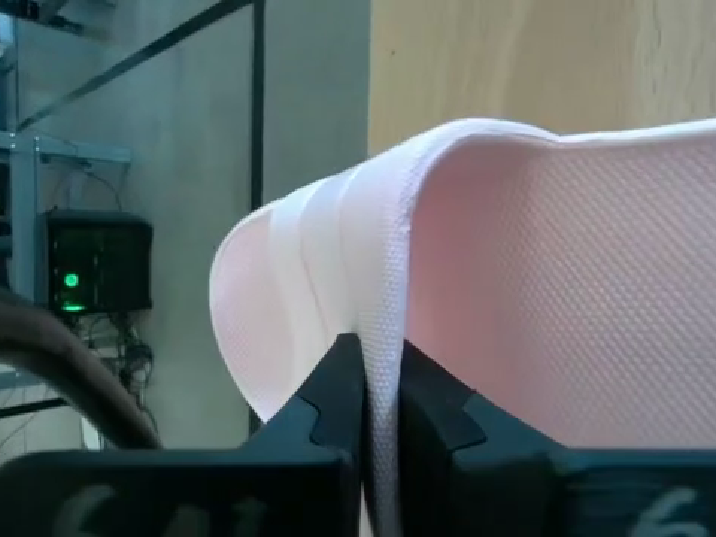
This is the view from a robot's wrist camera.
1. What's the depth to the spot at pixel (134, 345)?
The distance between the camera and the spot at pixel (134, 345) comes out to 8.3ft.
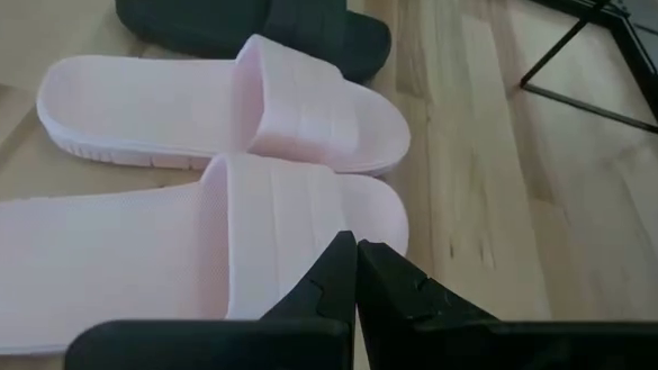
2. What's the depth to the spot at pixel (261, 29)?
The distance between the camera and the spot at pixel (261, 29) comes out to 1.0ft.
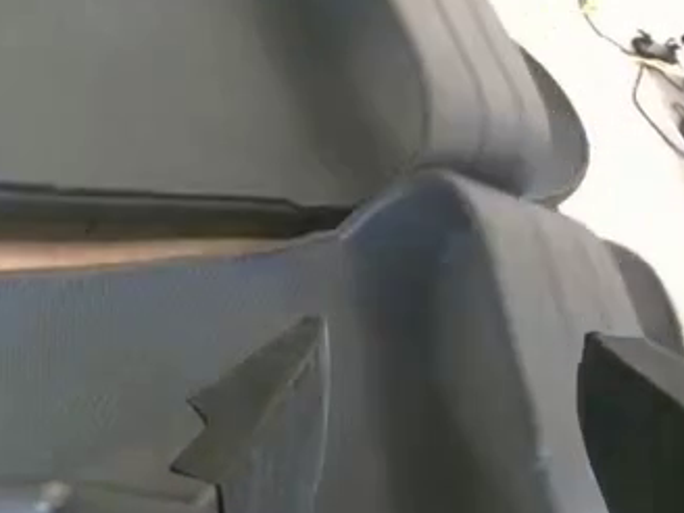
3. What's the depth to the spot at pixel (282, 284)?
The distance between the camera and the spot at pixel (282, 284) comes out to 0.5ft.
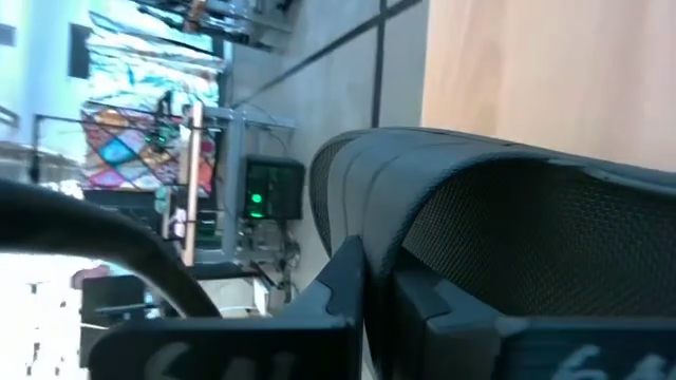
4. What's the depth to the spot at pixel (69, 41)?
The distance between the camera and the spot at pixel (69, 41) comes out to 12.7ft.
